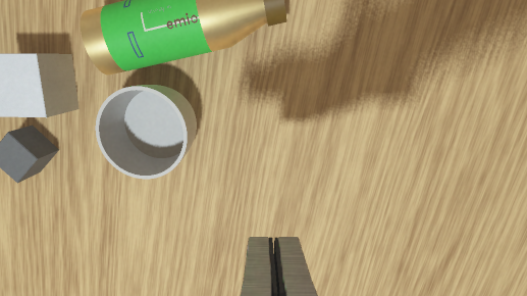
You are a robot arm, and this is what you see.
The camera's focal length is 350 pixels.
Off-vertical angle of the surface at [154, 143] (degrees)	90 deg
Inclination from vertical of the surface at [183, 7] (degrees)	75 deg
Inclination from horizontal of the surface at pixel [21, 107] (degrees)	0 deg
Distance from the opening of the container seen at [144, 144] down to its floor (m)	0.04 metres
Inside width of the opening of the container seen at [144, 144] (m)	0.06 metres
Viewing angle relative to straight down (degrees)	14 deg
